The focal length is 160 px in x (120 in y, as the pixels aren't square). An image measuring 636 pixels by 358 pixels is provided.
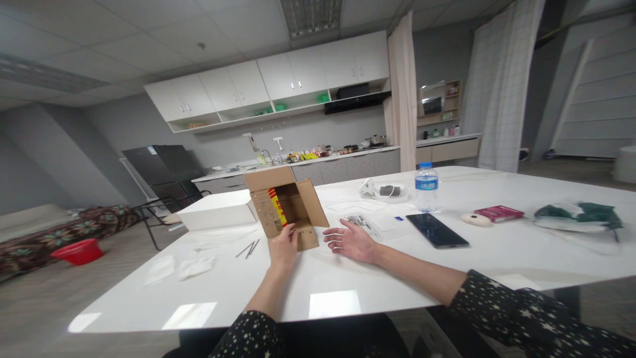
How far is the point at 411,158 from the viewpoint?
6.833 ft

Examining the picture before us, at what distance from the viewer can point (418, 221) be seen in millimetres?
594

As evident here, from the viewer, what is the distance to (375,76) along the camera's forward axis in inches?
75.98

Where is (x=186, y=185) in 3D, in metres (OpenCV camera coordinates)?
(-2.381, 0.098, 2.835)

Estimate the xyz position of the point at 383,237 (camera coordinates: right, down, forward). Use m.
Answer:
(0.197, 0.220, 0.464)

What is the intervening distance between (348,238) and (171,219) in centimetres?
219.2

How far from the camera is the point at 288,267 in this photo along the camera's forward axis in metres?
0.366

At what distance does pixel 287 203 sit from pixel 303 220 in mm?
117

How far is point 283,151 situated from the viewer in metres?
2.772

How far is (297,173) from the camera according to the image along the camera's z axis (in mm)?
2420

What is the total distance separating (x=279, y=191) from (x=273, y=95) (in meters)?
2.246

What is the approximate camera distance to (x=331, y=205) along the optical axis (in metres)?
0.729

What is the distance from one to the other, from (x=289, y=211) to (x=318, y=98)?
91.85 inches

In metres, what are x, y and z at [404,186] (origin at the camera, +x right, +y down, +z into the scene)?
(0.377, 0.030, 0.680)

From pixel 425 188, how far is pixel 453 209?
6.32 inches

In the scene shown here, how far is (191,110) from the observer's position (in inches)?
88.50

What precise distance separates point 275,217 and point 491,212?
660 mm

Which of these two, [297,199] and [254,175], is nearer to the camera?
[254,175]

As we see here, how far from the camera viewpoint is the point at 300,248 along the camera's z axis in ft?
1.546
